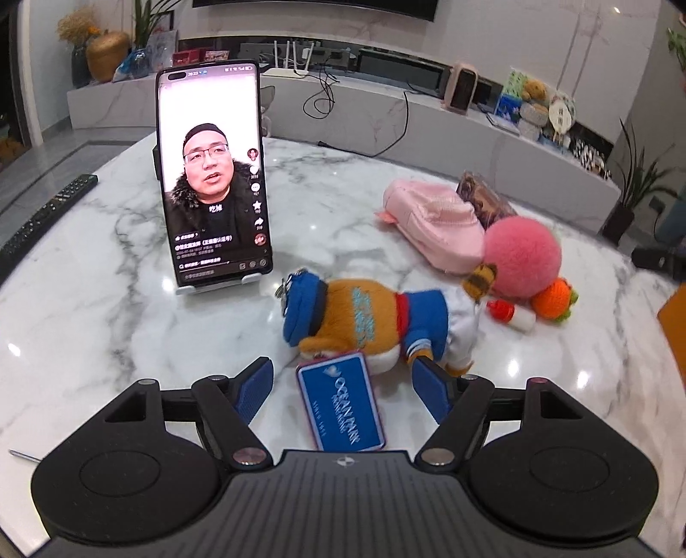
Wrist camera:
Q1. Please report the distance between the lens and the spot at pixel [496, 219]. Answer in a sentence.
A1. It's 306 mm away.

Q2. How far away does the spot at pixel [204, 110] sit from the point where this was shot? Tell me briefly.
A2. 180 mm, roughly.

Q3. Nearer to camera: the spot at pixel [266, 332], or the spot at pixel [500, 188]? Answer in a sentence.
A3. The spot at pixel [266, 332] is closer.

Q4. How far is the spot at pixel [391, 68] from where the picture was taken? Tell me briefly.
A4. Maybe 1343 mm.

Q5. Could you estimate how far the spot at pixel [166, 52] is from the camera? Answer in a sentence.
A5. It's 1276 mm away.

